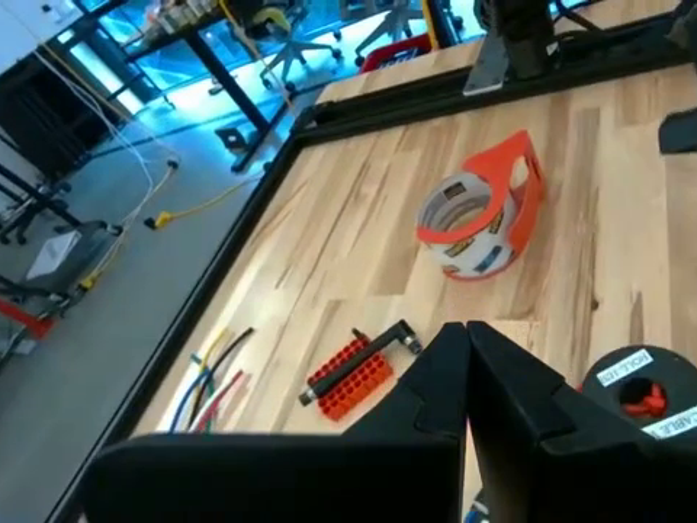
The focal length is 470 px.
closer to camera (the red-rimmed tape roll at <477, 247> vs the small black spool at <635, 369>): small black spool
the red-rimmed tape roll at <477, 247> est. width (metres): 0.089
